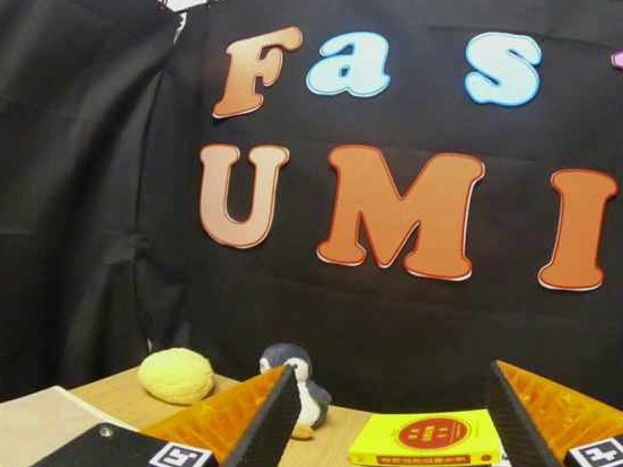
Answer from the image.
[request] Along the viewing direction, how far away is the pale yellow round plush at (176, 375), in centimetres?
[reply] The depth is 68.4 cm.
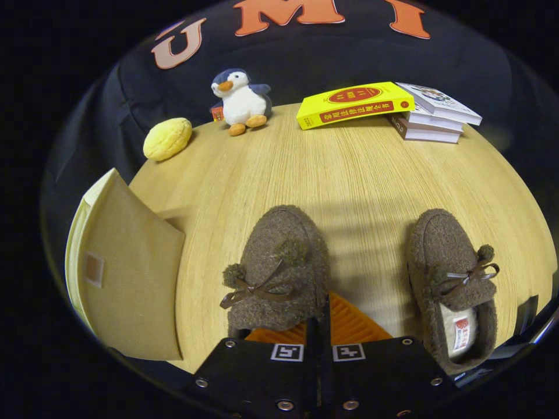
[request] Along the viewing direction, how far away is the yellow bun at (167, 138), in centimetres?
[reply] The depth is 44.8 cm.
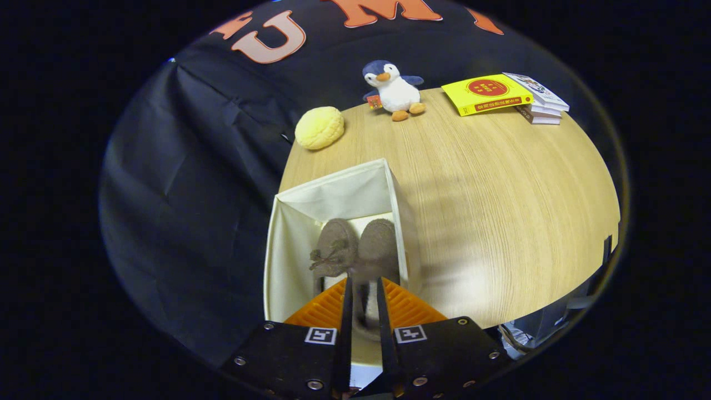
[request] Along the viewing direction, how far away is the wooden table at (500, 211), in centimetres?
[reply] The depth is 27.1 cm.
